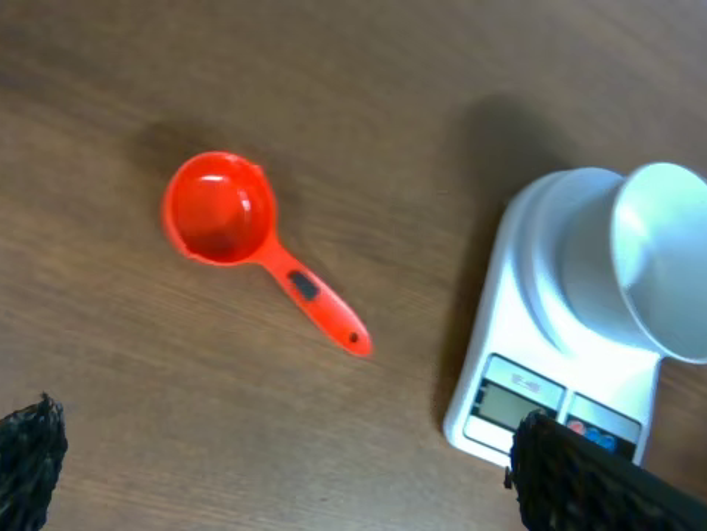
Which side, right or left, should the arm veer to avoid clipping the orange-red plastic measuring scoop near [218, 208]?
Right

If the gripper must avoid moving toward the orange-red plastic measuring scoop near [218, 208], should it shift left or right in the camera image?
Right

